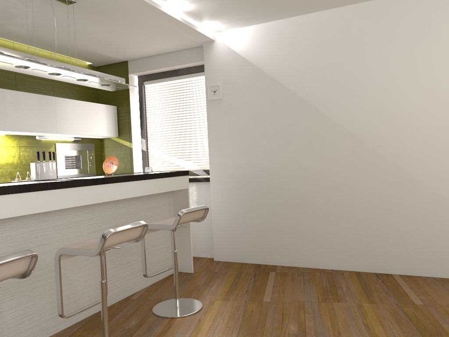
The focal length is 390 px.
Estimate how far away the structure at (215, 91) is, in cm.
468.1
